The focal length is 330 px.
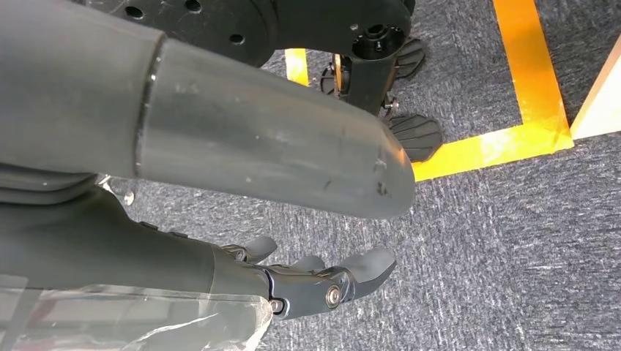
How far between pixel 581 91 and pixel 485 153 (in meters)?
0.168

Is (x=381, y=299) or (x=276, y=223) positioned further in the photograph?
(x=276, y=223)

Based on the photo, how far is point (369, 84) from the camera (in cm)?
37.4

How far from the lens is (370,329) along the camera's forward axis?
0.619m

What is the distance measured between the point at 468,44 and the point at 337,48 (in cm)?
45.8

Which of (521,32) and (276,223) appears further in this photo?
(276,223)

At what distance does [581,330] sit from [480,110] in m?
0.372

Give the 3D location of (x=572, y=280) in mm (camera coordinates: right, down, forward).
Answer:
(386, 158, 480)

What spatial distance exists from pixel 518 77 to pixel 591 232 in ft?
0.904

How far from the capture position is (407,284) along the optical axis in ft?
1.972

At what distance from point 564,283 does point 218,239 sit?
71.2 cm

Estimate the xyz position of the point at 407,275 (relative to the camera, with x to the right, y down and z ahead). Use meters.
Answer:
(0.179, 0.187, 0.604)

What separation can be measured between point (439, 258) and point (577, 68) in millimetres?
387

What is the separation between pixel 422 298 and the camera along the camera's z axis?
0.583 meters

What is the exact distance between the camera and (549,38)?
55.7 centimetres

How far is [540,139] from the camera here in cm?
53.6

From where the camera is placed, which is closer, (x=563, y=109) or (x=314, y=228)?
(x=563, y=109)

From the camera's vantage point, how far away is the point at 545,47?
0.558 meters

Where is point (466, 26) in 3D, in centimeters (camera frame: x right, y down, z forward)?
(30.5, -29.0, 63.9)

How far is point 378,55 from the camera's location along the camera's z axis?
0.318m

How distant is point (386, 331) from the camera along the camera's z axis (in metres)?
0.604
